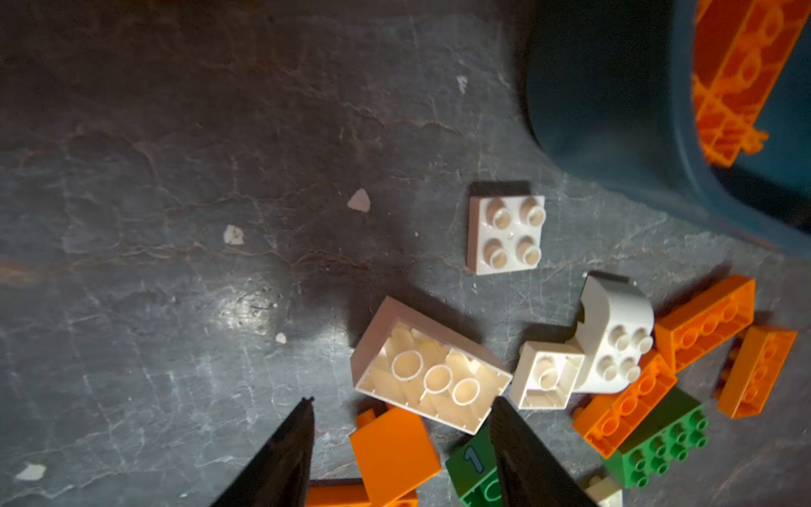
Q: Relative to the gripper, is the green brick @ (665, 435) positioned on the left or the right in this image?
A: Right
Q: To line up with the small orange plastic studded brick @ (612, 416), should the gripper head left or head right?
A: Right
